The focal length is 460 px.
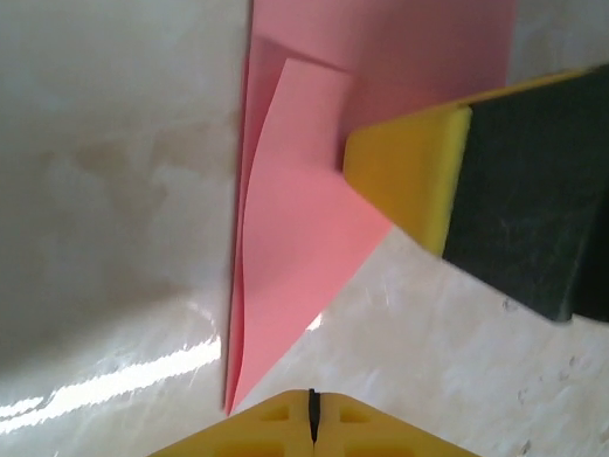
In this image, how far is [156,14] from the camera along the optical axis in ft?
0.336

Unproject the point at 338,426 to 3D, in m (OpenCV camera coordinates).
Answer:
(0.006, 0.033, 0.074)

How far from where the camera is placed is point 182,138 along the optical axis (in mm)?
110

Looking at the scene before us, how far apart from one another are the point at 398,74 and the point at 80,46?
88mm

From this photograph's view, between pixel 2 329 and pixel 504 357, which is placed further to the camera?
pixel 504 357

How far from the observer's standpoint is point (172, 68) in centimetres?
10.6

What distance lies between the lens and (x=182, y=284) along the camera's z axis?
11.7 centimetres

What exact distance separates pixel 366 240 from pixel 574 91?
0.236ft

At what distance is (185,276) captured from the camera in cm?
11.7

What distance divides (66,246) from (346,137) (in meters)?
0.079

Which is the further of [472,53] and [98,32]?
[472,53]

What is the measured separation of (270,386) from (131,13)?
10.4 cm

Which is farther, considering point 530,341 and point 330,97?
point 530,341

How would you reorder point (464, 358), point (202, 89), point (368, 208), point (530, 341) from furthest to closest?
point (530, 341), point (464, 358), point (368, 208), point (202, 89)

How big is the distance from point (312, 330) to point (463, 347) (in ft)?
0.258

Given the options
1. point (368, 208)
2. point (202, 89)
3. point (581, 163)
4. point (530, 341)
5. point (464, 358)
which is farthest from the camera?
point (530, 341)

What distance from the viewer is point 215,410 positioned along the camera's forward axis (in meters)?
0.129

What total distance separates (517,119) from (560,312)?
0.042m

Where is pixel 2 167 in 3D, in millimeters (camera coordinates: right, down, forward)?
(-60, -12, 92)

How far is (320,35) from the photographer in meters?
0.125

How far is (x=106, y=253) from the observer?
0.106m

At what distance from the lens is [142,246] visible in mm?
110

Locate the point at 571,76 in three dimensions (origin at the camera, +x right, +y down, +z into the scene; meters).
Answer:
(0.054, -0.031, 0.092)
